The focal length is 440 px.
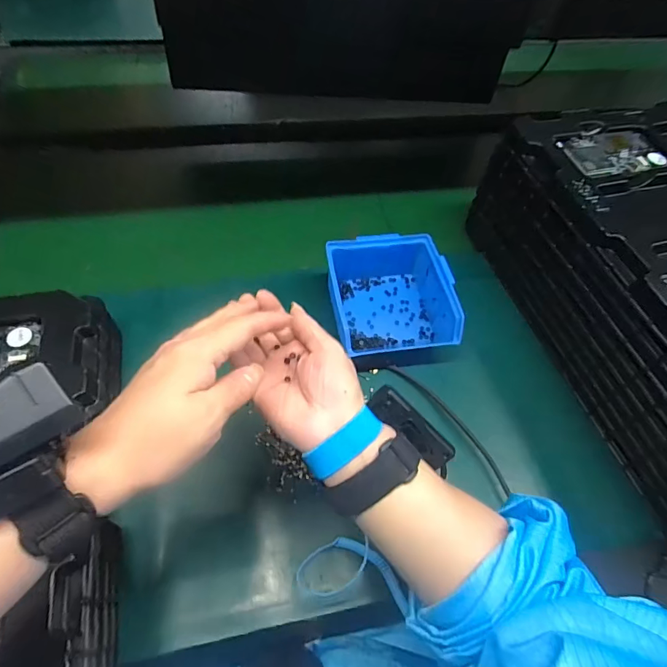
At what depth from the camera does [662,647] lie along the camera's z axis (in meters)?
0.21

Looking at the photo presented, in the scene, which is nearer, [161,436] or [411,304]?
[161,436]

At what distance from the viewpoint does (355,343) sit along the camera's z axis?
1.608 ft

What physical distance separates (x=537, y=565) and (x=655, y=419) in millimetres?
219

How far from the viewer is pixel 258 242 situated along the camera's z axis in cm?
58.9

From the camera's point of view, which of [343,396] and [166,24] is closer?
[343,396]

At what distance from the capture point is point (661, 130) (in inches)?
20.38

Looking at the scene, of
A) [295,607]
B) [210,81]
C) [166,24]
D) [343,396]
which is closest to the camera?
[343,396]

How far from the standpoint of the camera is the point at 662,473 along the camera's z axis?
15.53 inches

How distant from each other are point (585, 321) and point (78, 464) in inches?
17.47

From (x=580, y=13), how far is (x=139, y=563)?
1.38m

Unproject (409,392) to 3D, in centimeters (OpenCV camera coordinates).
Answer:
(8.1, 6.3, 46.4)

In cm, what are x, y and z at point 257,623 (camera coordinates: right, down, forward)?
(-6.0, 22.7, 34.4)

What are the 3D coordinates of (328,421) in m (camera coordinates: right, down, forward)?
(-0.003, 0.056, 0.279)

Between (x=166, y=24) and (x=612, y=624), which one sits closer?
(x=612, y=624)

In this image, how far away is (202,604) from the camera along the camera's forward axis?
0.35 metres

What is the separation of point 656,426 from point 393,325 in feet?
0.86

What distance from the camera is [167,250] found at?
55.7 centimetres

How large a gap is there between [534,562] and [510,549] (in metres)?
0.01

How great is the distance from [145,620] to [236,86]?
73.7 cm

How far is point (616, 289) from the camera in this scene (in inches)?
15.52

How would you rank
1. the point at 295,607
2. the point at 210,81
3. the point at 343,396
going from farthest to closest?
the point at 210,81
the point at 295,607
the point at 343,396

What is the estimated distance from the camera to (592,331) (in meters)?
0.43
